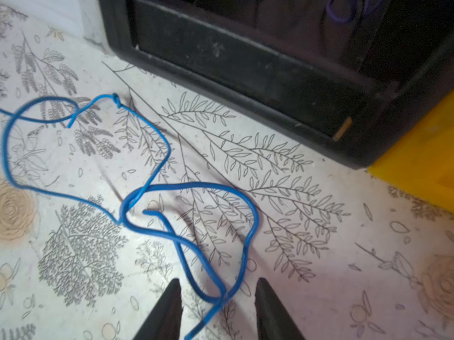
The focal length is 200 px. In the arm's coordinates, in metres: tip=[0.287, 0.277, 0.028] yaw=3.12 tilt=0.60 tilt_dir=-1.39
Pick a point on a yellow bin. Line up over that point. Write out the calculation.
Yellow bin: at (447, 162)
Going straight down, the gripper lands at: (219, 278)
Gap right in the picture ≈ 0.075 m
Gap up in the picture ≈ 0.050 m
Picture right, in the arm's axes = (cos(yaw), sin(yaw)) = (cos(3.12), sin(3.12)) = (-1.000, 0.022)
Picture up, in the arm's axes = (-sin(yaw), cos(yaw)) = (-0.022, -1.000)
Move = gap right × picture right + gap up × picture up = 0.075 × (-1.000, 0.022) + 0.050 × (-0.022, -1.000) = (-0.076, -0.048) m
Goal = tip + move = (0.287, 0.277) + (-0.076, -0.048) = (0.211, 0.229) m
Length of the move = √((-0.076)² + (-0.048)²) = 0.090 m
Lined up to begin with (within 0.02 m)? 0.090 ≥ 0.02, so no
